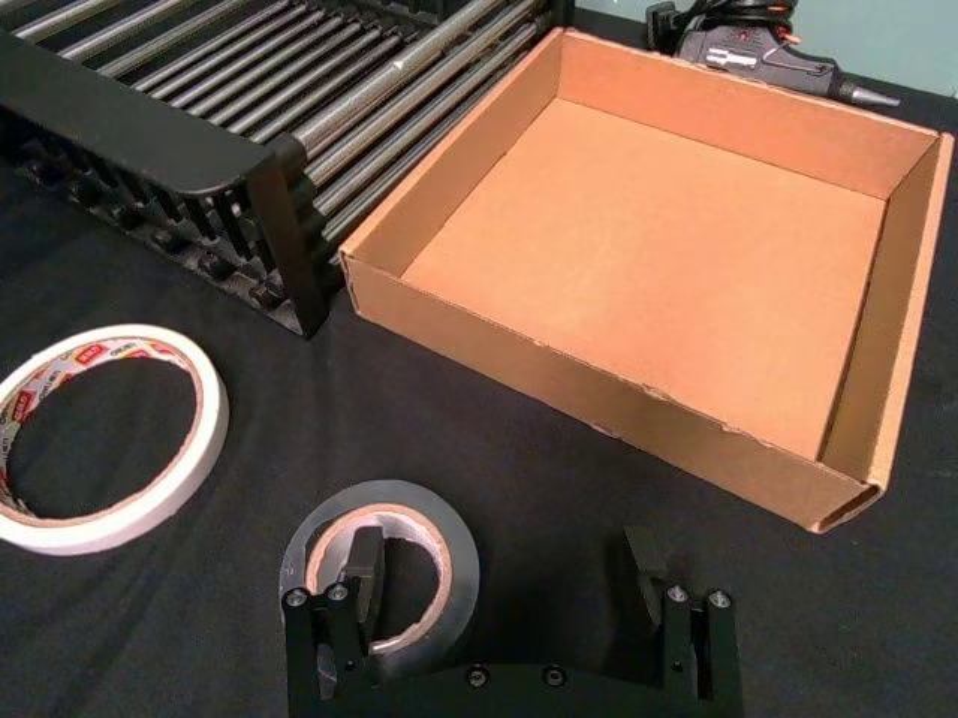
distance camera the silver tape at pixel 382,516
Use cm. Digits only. 19.3
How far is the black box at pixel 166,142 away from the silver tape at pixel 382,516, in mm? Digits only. 140
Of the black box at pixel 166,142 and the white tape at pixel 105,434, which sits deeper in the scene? white tape
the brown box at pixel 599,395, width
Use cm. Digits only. 20.2
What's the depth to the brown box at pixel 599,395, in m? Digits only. 0.208
